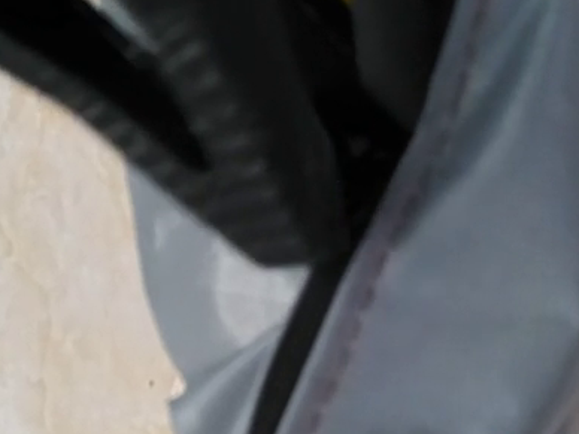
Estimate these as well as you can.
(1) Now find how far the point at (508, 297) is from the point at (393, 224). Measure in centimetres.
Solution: 1.6
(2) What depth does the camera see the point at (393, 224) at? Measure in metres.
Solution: 0.091
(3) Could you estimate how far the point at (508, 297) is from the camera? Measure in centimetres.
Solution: 8.8
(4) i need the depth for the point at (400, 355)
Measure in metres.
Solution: 0.088
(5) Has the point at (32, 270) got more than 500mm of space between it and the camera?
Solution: No
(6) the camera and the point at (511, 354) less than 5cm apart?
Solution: No
